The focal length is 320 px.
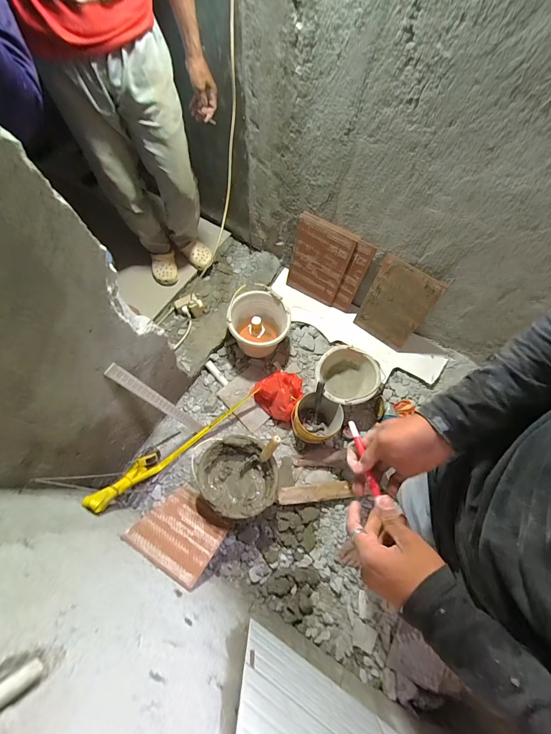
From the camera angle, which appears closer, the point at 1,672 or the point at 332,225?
the point at 1,672

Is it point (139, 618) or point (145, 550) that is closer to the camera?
point (139, 618)

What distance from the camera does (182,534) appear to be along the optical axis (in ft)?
3.308

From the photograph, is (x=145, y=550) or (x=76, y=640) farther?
(x=145, y=550)

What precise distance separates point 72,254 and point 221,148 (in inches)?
31.79

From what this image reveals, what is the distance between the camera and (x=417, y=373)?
1376 millimetres

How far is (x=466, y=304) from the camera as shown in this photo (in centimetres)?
116.3

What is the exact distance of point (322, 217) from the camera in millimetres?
1171

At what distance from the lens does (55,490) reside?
0.897 metres

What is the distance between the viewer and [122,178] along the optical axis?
1.028 metres

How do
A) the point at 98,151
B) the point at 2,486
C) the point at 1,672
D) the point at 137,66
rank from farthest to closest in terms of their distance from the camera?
the point at 98,151 > the point at 137,66 > the point at 2,486 > the point at 1,672

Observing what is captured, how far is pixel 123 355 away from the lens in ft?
2.864

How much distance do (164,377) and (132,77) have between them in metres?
0.833

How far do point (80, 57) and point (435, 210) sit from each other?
99.3 cm

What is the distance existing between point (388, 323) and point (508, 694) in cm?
121.1

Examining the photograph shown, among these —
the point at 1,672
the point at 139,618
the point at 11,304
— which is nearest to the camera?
the point at 1,672

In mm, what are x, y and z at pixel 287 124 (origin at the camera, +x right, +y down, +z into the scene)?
(35, -733, 960)

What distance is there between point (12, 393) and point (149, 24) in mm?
925

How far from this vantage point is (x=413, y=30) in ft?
2.188

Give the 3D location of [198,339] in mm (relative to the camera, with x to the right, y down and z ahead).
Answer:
(-337, -121, 1396)

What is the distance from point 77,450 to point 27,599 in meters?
0.491

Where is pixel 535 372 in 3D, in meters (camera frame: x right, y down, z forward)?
(0.303, 0.007, 0.371)

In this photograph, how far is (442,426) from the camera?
0.404 meters
